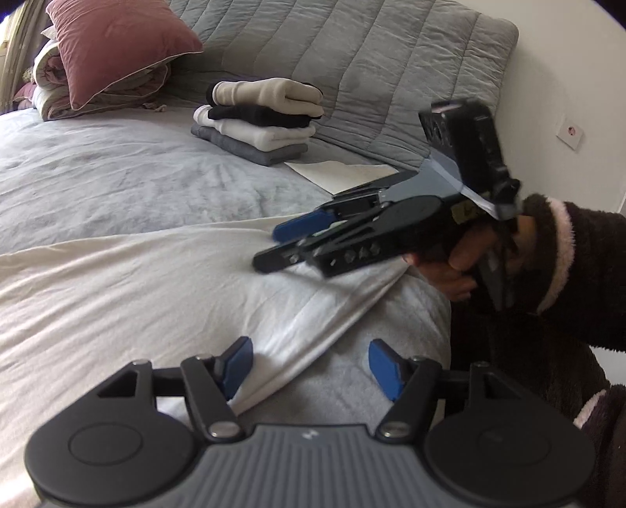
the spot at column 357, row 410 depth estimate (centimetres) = 14.2
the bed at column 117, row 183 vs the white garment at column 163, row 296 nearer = white garment
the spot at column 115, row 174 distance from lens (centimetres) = 29.8
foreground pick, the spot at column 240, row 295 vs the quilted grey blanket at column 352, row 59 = spot at column 240, row 295
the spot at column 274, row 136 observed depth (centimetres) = 45.1
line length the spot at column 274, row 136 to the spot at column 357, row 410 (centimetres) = 44.3
